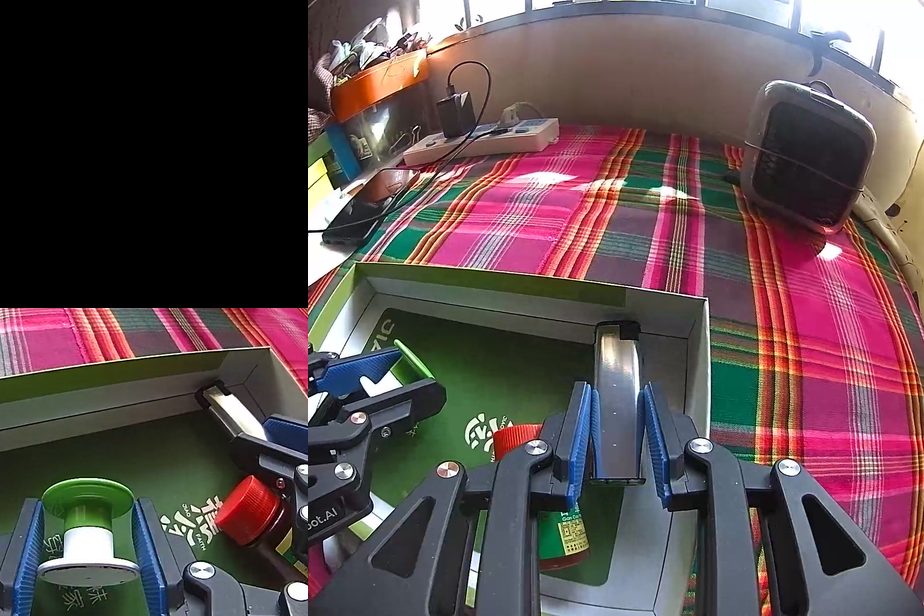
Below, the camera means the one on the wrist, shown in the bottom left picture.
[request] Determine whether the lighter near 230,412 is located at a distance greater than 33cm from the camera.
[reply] no
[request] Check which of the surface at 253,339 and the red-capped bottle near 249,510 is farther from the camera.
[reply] the surface at 253,339
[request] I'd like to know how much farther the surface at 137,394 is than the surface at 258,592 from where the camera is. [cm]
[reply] 8.0cm
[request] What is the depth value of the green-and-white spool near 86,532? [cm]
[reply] 10.3cm
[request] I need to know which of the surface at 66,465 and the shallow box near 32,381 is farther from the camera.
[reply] the surface at 66,465
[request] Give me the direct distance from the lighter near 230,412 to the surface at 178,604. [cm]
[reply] 12.2cm
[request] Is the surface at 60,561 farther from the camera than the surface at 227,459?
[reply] no
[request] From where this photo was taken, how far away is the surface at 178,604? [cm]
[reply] 7.7cm
